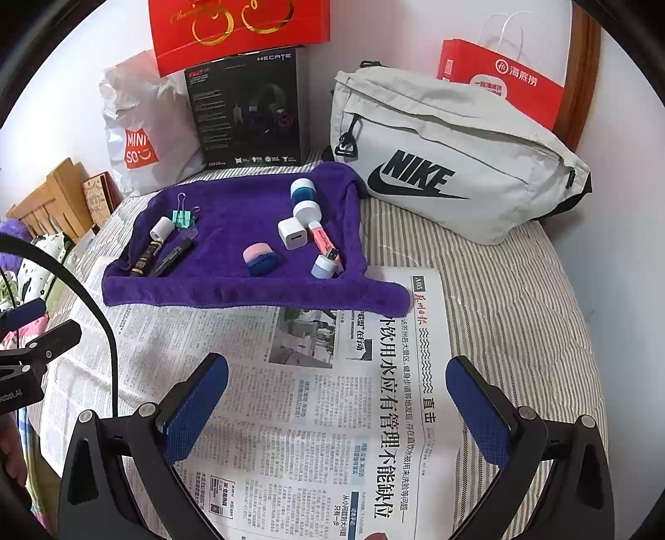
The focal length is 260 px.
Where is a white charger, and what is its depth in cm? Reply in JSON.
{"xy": [291, 231], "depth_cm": 29.0}
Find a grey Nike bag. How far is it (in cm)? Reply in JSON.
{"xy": [449, 152], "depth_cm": 26.9}
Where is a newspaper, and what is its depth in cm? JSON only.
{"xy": [333, 432], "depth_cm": 18.4}
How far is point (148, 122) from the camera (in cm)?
27.9
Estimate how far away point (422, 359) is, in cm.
22.6
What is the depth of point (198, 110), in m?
0.34
